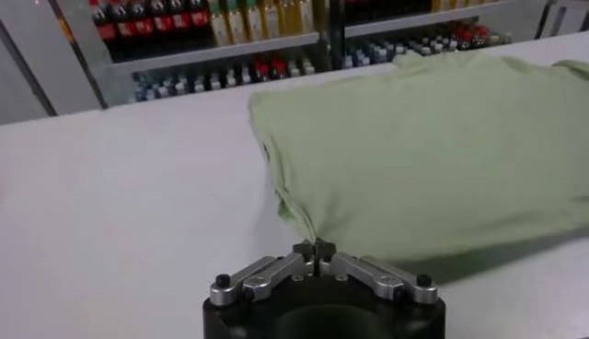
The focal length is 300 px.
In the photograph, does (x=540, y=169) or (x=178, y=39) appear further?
(x=178, y=39)

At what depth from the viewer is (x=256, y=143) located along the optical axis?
477mm

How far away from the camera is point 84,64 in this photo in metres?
1.136

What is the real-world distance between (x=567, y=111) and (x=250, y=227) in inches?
19.77

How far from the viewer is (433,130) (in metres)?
0.453

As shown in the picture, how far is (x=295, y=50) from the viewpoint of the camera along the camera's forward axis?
151.9cm

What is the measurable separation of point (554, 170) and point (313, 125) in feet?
1.049

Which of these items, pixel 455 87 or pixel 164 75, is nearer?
pixel 455 87

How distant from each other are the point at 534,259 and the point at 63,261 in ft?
1.539

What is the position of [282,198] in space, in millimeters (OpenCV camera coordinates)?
(-15, 28, 356)

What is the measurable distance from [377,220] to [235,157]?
9.10 inches

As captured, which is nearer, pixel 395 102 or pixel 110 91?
pixel 395 102

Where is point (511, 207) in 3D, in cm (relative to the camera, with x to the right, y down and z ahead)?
(23.0, 3.5, 32.0)

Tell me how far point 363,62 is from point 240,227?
1285mm

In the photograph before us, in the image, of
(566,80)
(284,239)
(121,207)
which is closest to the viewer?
(284,239)

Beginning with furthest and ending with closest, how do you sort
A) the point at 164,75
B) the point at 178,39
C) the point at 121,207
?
the point at 164,75 → the point at 178,39 → the point at 121,207

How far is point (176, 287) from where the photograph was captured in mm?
286

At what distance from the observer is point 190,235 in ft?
1.106

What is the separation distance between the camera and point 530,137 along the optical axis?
0.416 metres

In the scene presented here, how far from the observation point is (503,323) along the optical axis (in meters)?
0.232

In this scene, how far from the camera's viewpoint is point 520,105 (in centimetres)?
48.4

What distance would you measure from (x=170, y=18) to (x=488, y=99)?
1163 mm

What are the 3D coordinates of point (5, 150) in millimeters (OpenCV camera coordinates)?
(-517, -42, 537)
